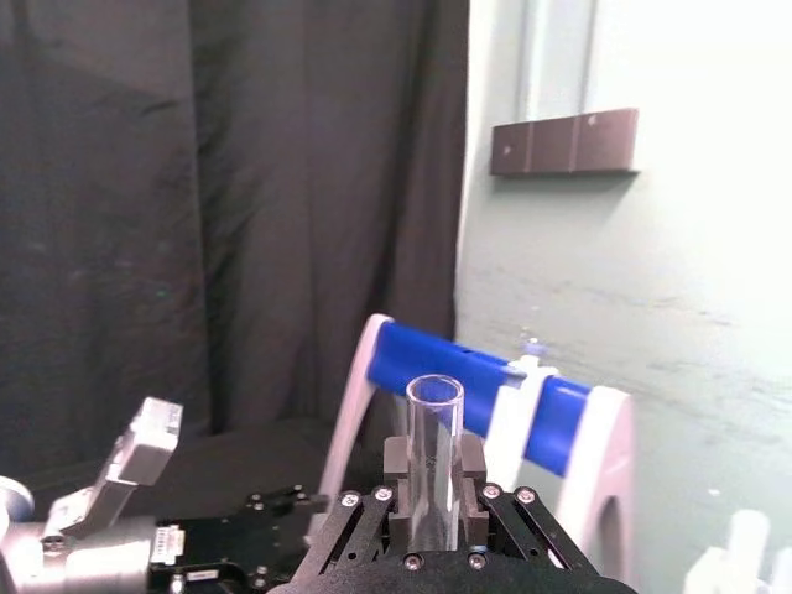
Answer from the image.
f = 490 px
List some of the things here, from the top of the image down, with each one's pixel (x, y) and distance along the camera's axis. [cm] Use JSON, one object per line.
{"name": "brown wall box", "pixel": [592, 142], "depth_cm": 73.8}
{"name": "black curtain", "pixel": [206, 206], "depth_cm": 76.1}
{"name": "white plastic part", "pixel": [359, 391], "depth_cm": 55.6}
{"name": "blue and white rack", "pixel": [522, 410], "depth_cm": 37.4}
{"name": "white plastic part", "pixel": [511, 421], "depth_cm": 37.4}
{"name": "white plastic part", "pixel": [597, 493], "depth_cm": 34.3}
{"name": "white plastic part", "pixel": [749, 529], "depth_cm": 28.0}

